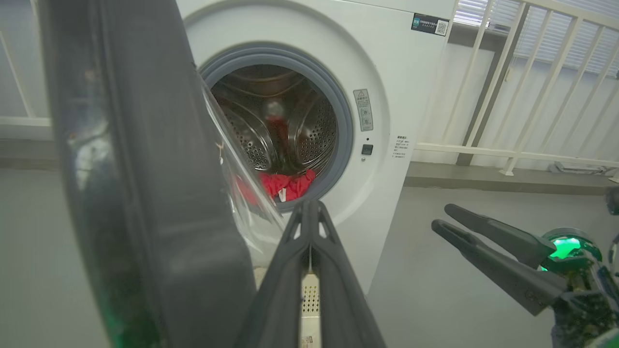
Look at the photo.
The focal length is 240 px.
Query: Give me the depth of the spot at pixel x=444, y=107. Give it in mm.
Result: 1376 millimetres
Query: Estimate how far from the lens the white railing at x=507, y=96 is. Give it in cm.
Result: 135.4 centimetres
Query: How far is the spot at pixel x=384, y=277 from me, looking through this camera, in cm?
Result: 74.0 centimetres
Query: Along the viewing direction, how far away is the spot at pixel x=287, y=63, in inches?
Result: 15.4 inches
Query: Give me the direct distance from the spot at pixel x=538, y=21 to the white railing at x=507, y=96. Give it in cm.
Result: 39.9 centimetres
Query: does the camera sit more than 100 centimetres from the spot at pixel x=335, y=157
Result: nope
